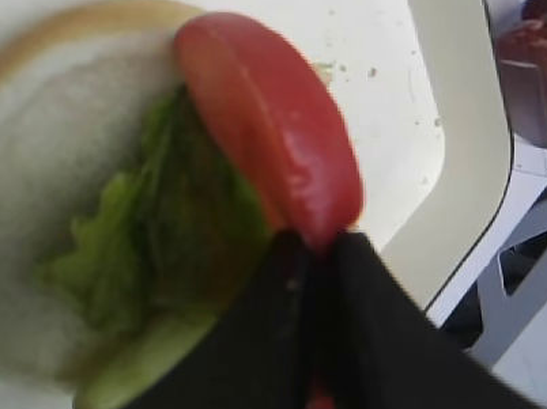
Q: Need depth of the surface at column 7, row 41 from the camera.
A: 5.3 in
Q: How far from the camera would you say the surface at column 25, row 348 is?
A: 5.8 in
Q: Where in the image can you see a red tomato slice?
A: column 268, row 124
